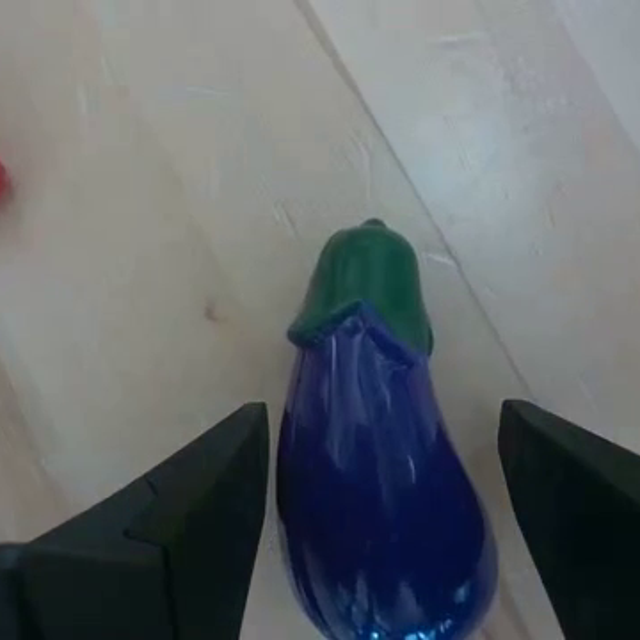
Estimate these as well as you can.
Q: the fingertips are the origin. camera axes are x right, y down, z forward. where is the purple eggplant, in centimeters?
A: (-0.4, 0.7, -1.4)
